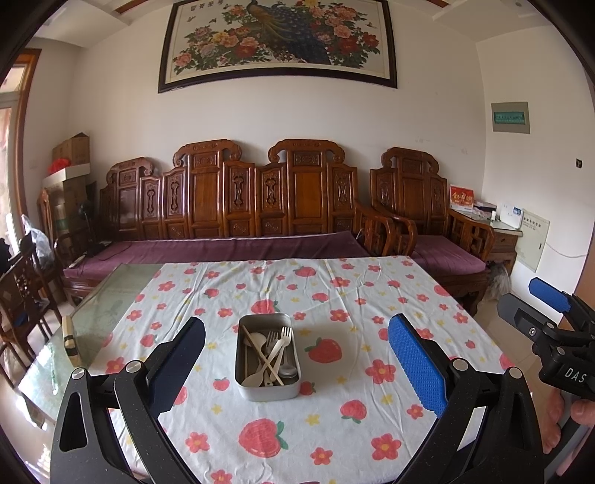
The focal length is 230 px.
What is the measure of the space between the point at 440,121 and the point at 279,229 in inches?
61.98

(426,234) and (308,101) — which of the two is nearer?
(308,101)

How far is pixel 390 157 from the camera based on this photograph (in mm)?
1440

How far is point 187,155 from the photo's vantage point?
53.56 inches

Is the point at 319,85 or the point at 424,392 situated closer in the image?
the point at 424,392

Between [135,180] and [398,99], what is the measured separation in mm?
2076

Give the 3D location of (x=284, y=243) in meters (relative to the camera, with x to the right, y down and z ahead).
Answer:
(-0.077, -0.060, 1.354)

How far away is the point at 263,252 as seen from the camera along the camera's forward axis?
1.230 meters

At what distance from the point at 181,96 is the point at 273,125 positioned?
0.745 meters

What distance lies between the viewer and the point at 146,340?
46.8 centimetres

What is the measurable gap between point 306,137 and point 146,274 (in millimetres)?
1266

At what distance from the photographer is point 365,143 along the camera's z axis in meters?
1.435

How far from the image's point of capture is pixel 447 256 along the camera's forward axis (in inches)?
44.52

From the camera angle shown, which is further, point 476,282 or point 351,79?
point 351,79

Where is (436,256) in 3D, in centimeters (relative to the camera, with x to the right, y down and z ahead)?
(78.8, 1.8, 112.7)

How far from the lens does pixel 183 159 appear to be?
1.369 meters

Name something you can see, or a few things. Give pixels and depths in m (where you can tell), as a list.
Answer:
- big peacock painting (279, 41)
- long carved wooden sofa (237, 209): 1.460 m
- flowery tablecloth (335, 298): 0.675 m

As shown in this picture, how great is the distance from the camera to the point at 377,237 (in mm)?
1133
